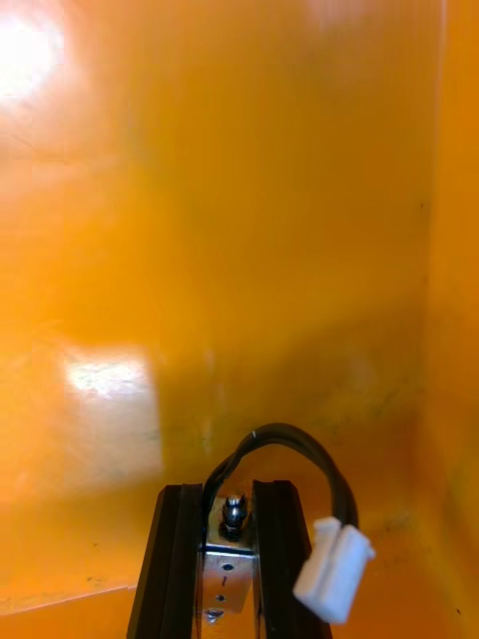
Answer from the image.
distant one of the spot at column 107, row 221, the spot at column 283, row 491	spot at column 283, row 491
depth reading for the spot at column 305, row 340 (centimetres)	9
the spot at column 362, row 98 or the spot at column 62, row 571 in front	spot at column 362, row 98
the spot at column 39, row 247 camera depth (centimetres)	7
lens-to-spot at column 446, row 454 distance (centimetres)	10
